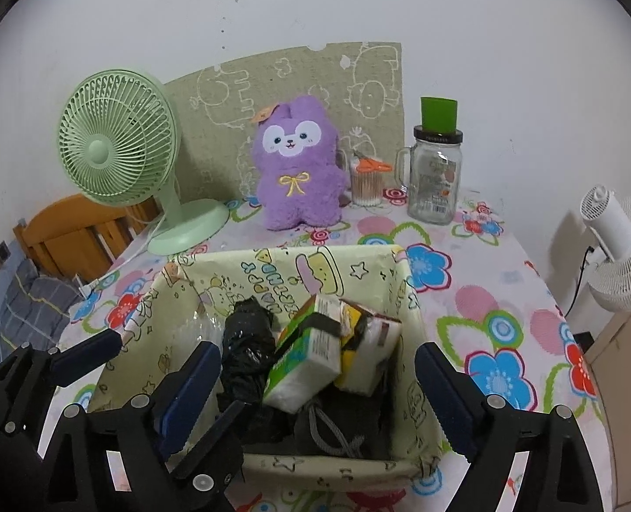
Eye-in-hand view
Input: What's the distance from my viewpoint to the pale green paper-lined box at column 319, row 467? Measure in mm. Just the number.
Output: 81
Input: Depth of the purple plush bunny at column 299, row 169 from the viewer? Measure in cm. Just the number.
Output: 37.2
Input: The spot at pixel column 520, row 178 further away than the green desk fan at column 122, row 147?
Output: Yes.
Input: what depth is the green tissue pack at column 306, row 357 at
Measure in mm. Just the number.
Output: 134
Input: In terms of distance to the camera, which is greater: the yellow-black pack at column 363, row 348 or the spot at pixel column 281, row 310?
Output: spot at pixel column 281, row 310
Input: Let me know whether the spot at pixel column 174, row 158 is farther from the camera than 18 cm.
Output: Yes.
